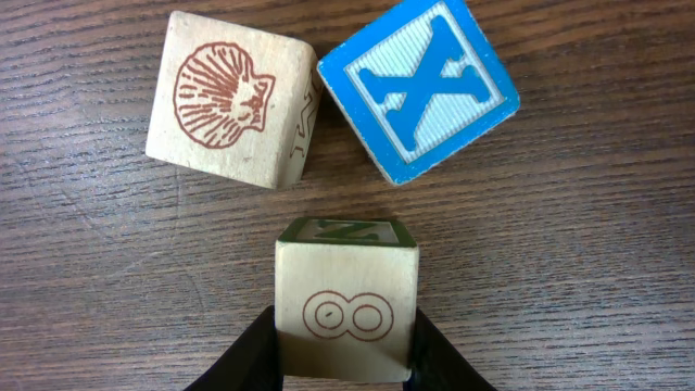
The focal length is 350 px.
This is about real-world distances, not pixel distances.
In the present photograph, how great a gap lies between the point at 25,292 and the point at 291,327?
96 millimetres

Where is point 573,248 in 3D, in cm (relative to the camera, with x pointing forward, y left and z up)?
(9.9, -6.5, -1.5)

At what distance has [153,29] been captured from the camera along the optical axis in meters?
0.099

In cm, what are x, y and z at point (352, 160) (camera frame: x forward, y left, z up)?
(10.0, -0.2, 1.0)

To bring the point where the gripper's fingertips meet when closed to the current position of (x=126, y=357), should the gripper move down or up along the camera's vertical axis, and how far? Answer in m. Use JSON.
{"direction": "down", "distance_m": 0.017}

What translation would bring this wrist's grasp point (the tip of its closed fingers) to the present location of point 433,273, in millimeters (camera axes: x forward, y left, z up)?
(8, -26, 12)

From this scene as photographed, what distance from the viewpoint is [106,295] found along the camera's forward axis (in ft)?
0.360

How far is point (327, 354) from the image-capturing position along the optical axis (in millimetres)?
79

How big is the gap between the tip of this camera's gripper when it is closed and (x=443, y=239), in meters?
0.037

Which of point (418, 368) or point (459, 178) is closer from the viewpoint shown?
point (418, 368)

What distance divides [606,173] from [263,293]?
4.08 inches

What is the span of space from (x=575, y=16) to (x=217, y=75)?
0.302ft

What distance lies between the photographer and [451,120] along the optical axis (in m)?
0.068

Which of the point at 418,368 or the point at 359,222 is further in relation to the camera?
the point at 359,222

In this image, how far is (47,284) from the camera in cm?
11.0

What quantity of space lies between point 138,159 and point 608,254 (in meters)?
0.139

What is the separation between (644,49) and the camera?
0.092m

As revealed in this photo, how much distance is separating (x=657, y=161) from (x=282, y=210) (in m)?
0.105

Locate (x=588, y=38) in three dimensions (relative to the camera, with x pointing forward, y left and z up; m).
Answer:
(0.093, -0.065, 0.041)

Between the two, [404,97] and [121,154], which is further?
[121,154]

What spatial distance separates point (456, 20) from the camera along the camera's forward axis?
0.066 metres

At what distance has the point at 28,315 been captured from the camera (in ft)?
0.367

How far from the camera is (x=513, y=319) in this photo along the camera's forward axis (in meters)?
0.103

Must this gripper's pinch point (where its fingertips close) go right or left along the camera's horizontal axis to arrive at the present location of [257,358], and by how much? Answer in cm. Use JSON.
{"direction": "left", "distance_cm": 1.6}

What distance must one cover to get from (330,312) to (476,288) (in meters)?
0.049
